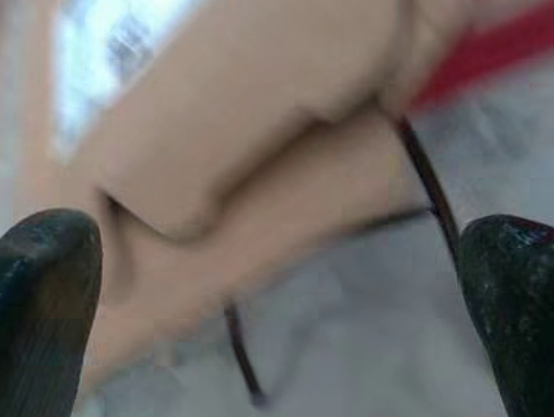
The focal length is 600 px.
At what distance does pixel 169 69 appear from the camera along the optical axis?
0.574 feet

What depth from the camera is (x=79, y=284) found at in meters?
0.086

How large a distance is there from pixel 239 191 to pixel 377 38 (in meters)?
0.049

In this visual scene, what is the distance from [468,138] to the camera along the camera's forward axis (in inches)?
39.49

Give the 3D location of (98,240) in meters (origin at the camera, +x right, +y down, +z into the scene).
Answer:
(-0.030, 0.005, 0.098)

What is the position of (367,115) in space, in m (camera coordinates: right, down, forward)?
(0.019, -0.020, 0.132)

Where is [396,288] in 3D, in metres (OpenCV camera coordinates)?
(0.191, 0.128, 0.960)

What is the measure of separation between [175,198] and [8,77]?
18.1 centimetres

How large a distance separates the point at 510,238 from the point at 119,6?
184 mm

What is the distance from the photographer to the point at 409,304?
93.5 centimetres

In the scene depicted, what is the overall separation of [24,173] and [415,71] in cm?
15.8

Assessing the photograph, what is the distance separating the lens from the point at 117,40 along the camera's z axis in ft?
0.680

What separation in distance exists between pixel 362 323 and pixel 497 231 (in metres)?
0.906

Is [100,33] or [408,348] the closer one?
[100,33]

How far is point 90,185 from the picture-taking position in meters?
0.173

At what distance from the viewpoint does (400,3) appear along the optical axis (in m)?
0.132

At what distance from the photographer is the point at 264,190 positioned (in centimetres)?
14.5

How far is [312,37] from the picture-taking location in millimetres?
141

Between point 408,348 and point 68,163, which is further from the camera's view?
point 408,348

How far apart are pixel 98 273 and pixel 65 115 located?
0.426ft
